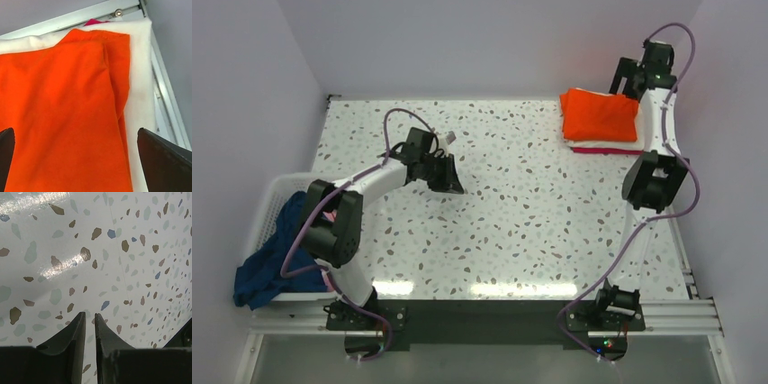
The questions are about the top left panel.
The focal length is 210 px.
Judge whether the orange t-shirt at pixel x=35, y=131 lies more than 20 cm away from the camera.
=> yes
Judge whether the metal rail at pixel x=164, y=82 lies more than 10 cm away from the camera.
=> yes
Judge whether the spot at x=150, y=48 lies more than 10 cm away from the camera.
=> yes
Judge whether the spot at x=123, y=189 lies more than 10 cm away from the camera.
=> yes
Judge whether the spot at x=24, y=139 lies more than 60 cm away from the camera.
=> no
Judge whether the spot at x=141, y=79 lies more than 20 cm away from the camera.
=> yes
